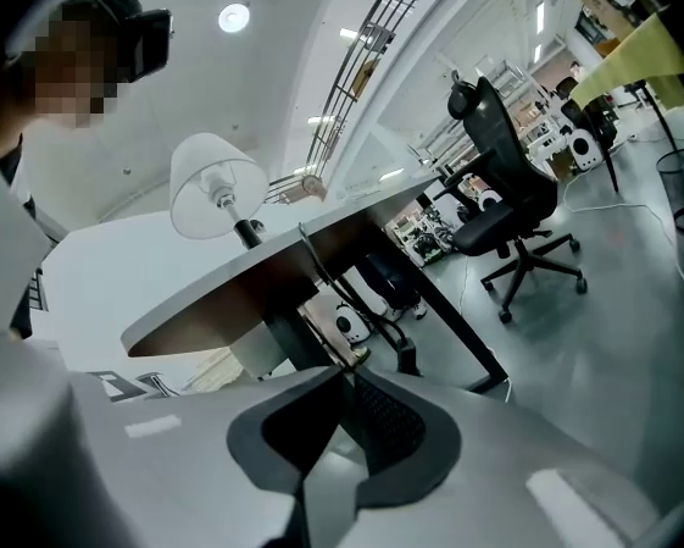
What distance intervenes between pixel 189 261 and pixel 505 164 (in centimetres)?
292.1

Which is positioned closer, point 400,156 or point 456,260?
point 456,260

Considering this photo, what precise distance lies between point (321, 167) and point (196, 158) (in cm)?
498.0

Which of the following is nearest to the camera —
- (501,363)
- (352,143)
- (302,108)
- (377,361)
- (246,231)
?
(246,231)

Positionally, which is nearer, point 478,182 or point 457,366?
point 457,366

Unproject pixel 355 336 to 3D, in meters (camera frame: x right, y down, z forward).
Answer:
(0.136, 0.652, 1.870)

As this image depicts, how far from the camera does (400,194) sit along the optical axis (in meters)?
0.329

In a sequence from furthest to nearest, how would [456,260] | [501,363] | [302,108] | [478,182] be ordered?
1. [302,108]
2. [478,182]
3. [456,260]
4. [501,363]

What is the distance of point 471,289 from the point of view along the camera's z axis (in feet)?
3.917

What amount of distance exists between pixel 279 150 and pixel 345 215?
636.0cm

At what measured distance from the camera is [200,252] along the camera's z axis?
198.2 centimetres

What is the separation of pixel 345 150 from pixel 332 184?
970 mm

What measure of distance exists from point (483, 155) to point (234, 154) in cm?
77.5

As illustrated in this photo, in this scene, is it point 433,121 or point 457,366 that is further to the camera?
point 433,121

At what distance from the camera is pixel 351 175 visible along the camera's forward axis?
13.346ft

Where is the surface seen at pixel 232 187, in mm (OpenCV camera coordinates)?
(-237, -185, 347)

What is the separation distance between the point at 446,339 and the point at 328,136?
4.575 meters

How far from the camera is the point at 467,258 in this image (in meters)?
1.729

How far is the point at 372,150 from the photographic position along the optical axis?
3.537 metres

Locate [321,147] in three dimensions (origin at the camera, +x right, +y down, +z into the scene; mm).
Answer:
(-534, -3089, 3992)

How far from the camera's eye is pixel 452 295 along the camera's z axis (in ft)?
4.311

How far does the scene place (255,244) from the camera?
0.334 metres

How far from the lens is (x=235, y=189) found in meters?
0.361
